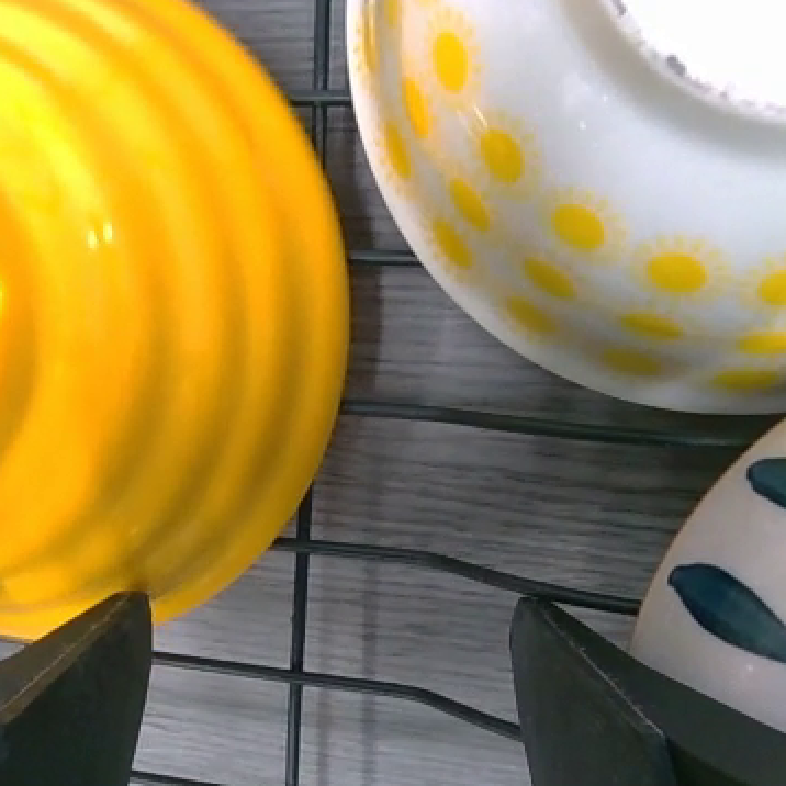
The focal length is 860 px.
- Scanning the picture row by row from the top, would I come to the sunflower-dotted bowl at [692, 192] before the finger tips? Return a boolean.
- True
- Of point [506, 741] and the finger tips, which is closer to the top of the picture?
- The finger tips
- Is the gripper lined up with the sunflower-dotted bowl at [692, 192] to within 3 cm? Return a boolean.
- False
